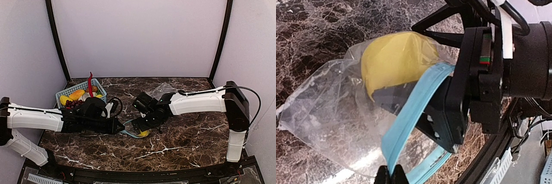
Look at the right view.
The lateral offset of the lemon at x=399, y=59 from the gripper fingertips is 8mm right.
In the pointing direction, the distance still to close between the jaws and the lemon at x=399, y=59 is 86mm.
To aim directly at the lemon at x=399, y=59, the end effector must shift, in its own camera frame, up.
